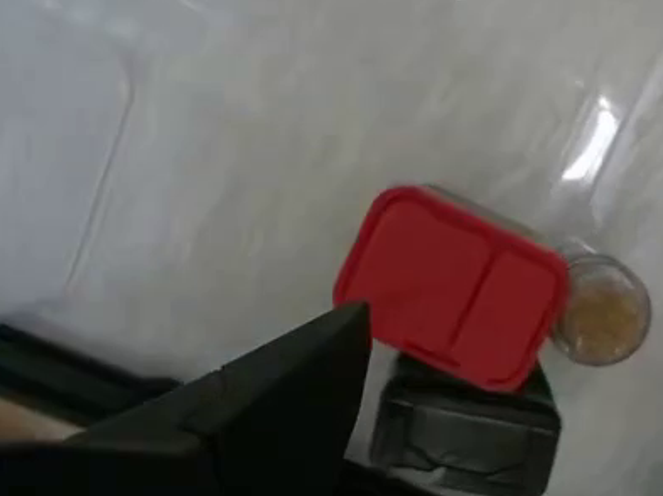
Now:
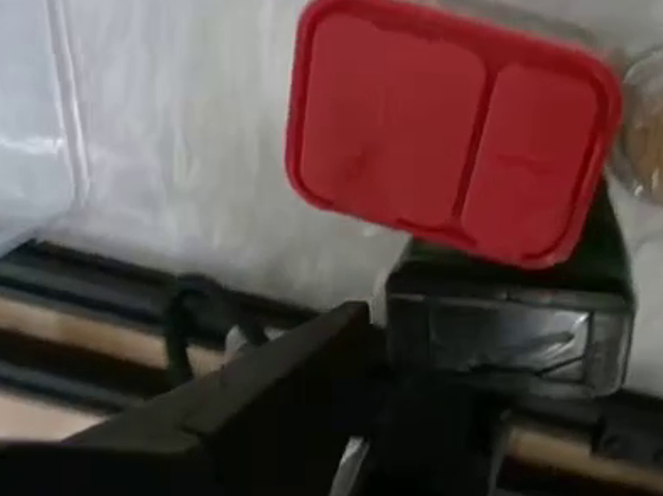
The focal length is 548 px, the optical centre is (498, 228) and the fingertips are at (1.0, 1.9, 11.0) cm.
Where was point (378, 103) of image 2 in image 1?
[417, 262]
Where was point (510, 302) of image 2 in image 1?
[474, 415]
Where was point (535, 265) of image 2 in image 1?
[495, 389]
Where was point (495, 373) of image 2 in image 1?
[451, 472]
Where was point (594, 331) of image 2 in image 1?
[532, 445]
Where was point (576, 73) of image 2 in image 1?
[545, 265]
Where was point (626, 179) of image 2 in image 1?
[559, 339]
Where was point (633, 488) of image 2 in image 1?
out of view
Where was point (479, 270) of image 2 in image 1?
[456, 389]
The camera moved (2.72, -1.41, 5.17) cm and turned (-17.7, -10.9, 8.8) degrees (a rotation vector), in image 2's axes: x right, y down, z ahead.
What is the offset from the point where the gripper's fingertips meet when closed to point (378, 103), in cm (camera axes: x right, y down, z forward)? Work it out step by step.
Match in image 1: (417, 262)
Lens distortion: small
Corrected for the turn = (417, 262) rotated by (17.7, 10.9, -8.8) degrees = (514, 95)
Parallax in x = 514 - 378 = 136 px
Pixels from centre = 514 - 498 = 16 px
Depth = (focal length · move right - pixels from centre · move ahead) / parallax = (548 · 2.72 - 16 · 5.17) / 136 = (1490.56 - 82.72) / 136 = 1407.84 / 136 = 10.4 cm
Right of the camera = (x - centre x) · depth / focal length = (378 - 498) · 10.4 / 548 = -2.3 cm
Down from the camera = (y - centre y) · depth / focal length = (103 - 228) · 10.4 / 548 = -2.4 cm
Offset = (right, down, depth) - fingertips = (-2.3, -2.4, 10.4) - (1.0, 1.9, 11.0) = (-3.3, -4.3, -0.6) cm
Is that point where the fingertips would close? no
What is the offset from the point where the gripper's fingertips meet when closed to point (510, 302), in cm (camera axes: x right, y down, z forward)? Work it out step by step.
Match in image 1: (474, 415)
Lens distortion: small
Corrected for the turn = (474, 415) rotated by (17.7, 10.9, -8.8) degrees = (593, 234)
Parallax in x = 593 - 510 = 83 px
Pixels from centre = 593 - 498 = 95 px
Depth = (focal length · move right - pixels from centre · move ahead) / parallax = (548 · 2.72 - 95 · 5.17) / 83 = (1490.56 - 491.15) / 83 = 999.41 / 83 = 12.0 cm
Right of the camera = (x - centre x) · depth / focal length = (510 - 498) · 12.0 / 548 = 0.3 cm
Down from the camera = (y - centre y) · depth / focal length = (302 - 228) · 12.0 / 548 = 1.6 cm
Offset = (right, down, depth) - fingertips = (0.3, 1.6, 12.0) - (1.0, 1.9, 11.0) = (-0.7, -0.3, 1.0) cm
Is that point where the fingertips would close? maybe
